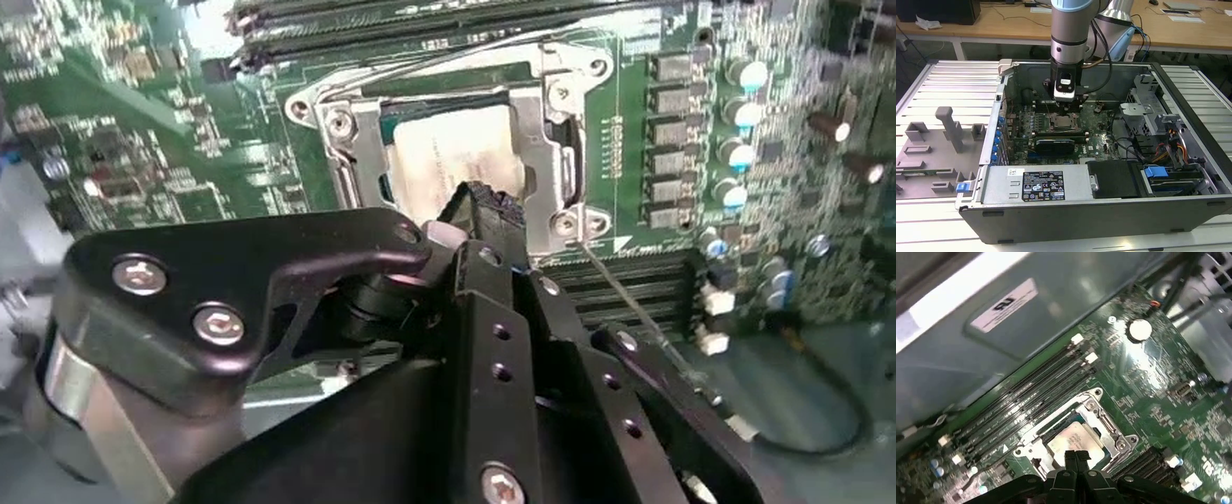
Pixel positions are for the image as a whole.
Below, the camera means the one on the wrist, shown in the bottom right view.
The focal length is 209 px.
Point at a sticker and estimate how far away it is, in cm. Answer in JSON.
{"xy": [1003, 304], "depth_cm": 8.5}
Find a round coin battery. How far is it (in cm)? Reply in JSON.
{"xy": [1140, 328], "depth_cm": 19.1}
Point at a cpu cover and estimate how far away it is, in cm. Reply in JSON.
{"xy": [1109, 427], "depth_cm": 19.1}
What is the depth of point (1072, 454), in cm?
14.6
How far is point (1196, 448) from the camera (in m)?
0.20
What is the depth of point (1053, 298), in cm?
11.3
